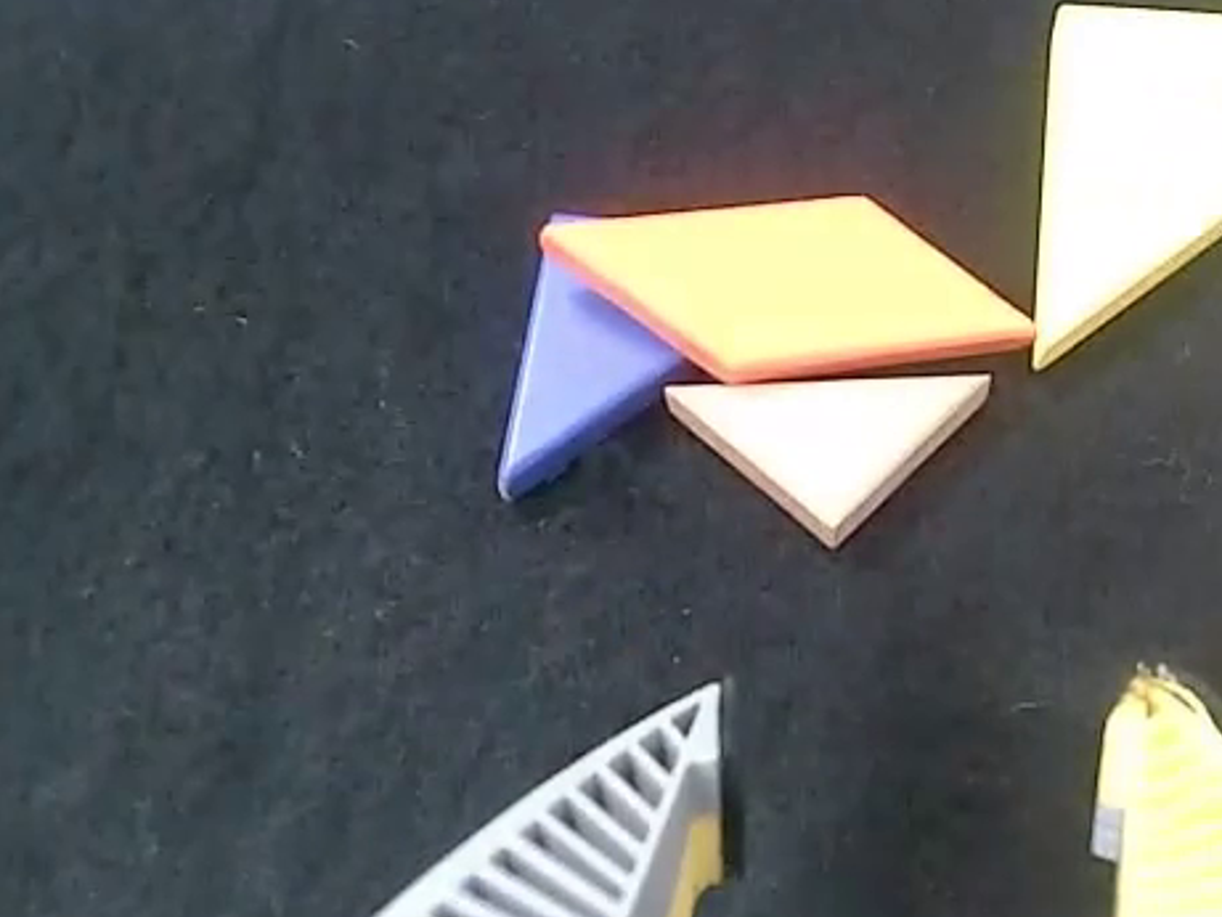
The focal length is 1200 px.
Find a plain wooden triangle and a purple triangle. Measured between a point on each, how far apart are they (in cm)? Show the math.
Plain wooden triangle: at (825, 441), depth ≈ 17.5 cm
Purple triangle: at (568, 375), depth ≈ 17.9 cm
Difference in the image plane ≈ 3.9 cm
Depth difference = 17.9 − 17.5 = 0.4 cm
Straight-line distance = √(difference in the image plane² + depth difference²) = √(3.9² + 0.4²) = 3.9 cm
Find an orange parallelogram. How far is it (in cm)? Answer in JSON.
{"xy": [780, 287], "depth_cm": 17.7}
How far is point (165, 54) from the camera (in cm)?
21.8
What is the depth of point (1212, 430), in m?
0.181
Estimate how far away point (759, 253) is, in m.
0.178
